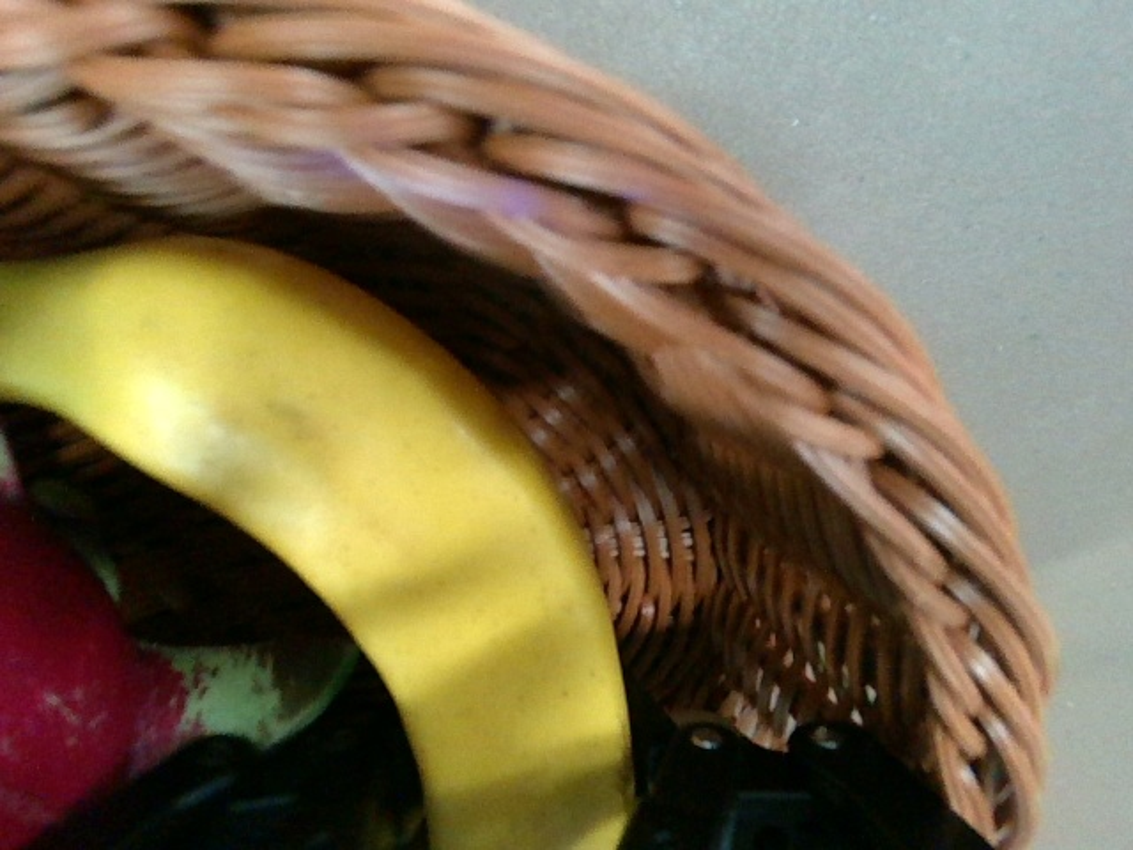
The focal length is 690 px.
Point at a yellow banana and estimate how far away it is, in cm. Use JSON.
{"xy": [245, 376], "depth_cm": 8.6}
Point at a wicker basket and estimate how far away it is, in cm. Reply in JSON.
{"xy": [792, 512], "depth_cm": 10.3}
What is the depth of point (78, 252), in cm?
10.2
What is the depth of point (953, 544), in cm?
7.3
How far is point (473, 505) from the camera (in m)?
0.093
